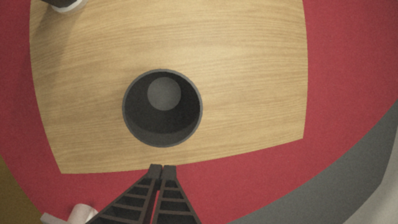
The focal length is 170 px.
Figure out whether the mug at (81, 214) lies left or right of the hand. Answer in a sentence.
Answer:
The mug at (81, 214) is positioned to the gripper's left.
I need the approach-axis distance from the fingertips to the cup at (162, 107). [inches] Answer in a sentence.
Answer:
Counting only the direction the gripper points, the cup at (162, 107) is ahead of the jaw tips by 7.0 inches.
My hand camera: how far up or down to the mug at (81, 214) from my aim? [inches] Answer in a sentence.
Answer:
The vertical component of the mug at (81, 214)'s offset from the gripper axis, in the wrist image, is 9.3 inches down.
